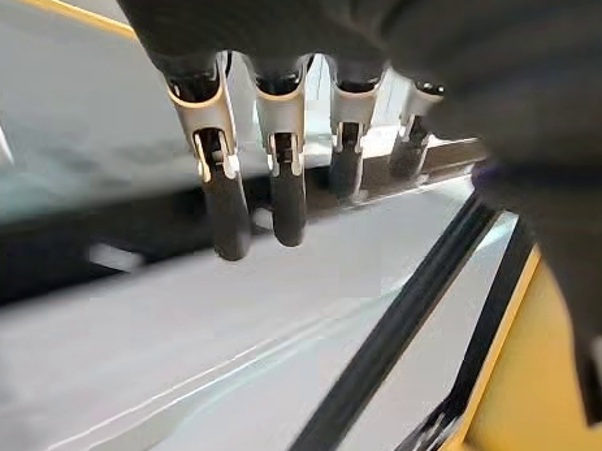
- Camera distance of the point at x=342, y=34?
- roughly 7.8 centimetres
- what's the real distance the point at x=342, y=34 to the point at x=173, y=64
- roughly 3.5 centimetres
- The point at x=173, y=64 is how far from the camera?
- roughly 8.4 centimetres
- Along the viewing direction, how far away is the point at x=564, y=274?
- roughly 7.0 centimetres
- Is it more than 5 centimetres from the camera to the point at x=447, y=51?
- yes
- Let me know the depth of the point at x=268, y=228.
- roughly 14.9 centimetres
